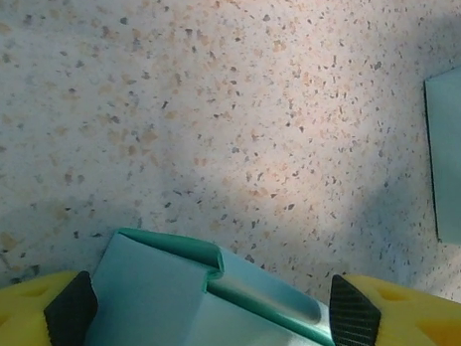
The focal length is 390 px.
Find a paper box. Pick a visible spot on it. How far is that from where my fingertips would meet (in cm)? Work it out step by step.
Where the fingertips would meet: at (213, 293), depth ≈ 9.3 cm
Paper box: at (194, 318), depth ≈ 7.4 cm
Forward = object depth - fingertip depth = 7.4 - 9.3 = -1.9 cm
Right of the fingertips ≈ -0.4 cm
Down from the fingertips ≈ -0.2 cm
Straight-line distance = √(forward² + right² + down²) = √((-1.9)² + (-0.4)² + (-0.2)²) = 2.0 cm
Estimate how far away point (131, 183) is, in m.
0.107
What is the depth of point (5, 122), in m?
0.086
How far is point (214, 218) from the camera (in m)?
0.127
